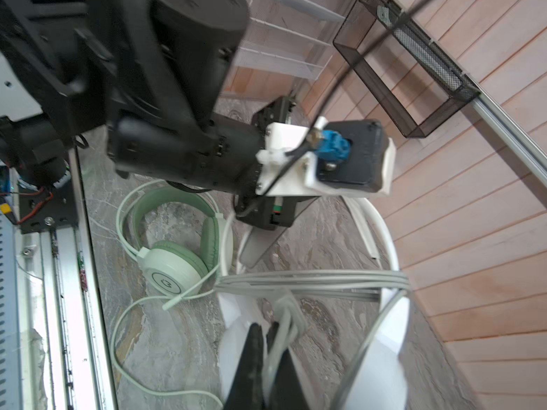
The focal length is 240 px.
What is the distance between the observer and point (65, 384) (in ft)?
0.979

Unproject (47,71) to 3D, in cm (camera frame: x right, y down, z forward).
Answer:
(-13.8, -7.7, 13.6)

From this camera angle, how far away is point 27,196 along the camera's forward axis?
0.363 metres

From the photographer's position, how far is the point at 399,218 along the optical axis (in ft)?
2.389

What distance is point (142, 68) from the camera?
108 millimetres

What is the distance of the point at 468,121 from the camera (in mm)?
577

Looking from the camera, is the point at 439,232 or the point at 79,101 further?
the point at 439,232

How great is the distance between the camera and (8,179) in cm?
36.9

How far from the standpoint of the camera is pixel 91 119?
0.159m

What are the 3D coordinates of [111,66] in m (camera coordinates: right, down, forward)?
(-0.091, -0.073, 0.127)

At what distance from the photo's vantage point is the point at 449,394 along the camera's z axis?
1.917ft

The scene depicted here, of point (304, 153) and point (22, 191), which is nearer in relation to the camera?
point (304, 153)

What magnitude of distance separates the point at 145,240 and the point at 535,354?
859 millimetres

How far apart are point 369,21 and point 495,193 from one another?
52.1 centimetres

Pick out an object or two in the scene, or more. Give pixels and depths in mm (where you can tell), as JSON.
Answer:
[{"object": "white earcup", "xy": [380, 359]}, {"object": "mint green headphones", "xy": [169, 272], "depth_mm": 332}]

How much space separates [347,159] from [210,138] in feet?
0.292

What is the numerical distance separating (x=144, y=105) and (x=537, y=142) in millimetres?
714
